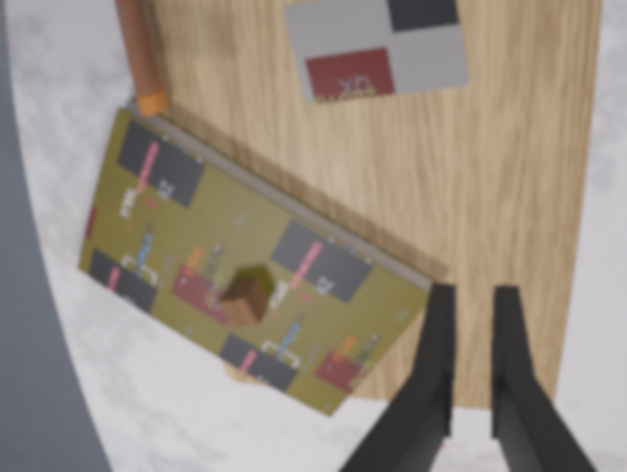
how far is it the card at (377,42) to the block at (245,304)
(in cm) 16.7
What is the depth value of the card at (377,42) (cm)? 28.3
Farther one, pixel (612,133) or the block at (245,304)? block at (245,304)
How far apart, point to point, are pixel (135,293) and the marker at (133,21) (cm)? 18.7
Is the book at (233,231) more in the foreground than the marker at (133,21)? No.
